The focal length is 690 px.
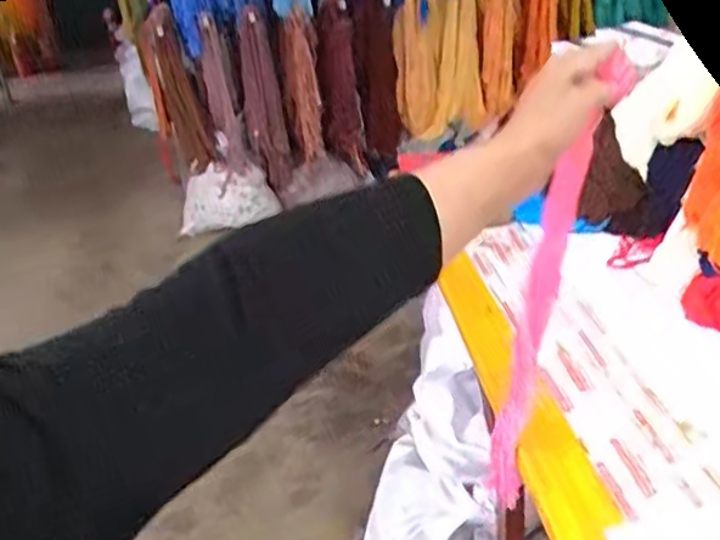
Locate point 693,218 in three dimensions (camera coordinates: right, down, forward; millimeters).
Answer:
(485, -75, 1009)

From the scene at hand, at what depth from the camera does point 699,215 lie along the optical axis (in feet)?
3.280

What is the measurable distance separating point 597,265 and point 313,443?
0.884m

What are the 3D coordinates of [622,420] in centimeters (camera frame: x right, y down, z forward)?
(27.9, 16.0, 73.8)

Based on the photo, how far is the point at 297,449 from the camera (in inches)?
65.22

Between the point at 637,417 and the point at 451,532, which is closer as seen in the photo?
the point at 637,417

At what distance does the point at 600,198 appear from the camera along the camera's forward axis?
1.201 metres

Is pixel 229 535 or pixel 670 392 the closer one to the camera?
pixel 670 392

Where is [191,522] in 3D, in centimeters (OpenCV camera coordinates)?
(-37.5, 56.2, 154.7)

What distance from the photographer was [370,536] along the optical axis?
1373 mm

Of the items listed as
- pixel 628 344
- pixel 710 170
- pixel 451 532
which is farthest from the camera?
pixel 451 532

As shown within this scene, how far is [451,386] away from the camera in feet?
3.638

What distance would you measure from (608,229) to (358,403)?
2.778ft

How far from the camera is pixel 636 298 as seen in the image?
0.966 metres

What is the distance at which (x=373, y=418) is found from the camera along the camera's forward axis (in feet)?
5.730

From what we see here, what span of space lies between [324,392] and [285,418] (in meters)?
0.214

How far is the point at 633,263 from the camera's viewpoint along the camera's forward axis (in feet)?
3.490

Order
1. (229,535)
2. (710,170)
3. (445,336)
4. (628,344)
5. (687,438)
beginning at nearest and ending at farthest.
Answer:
(687,438) < (628,344) < (710,170) < (445,336) < (229,535)

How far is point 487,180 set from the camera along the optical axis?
1.477ft

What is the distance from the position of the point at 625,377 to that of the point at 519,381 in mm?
172

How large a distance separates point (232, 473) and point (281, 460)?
116 millimetres

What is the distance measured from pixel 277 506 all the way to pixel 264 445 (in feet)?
0.476

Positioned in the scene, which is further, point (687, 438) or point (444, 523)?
point (444, 523)
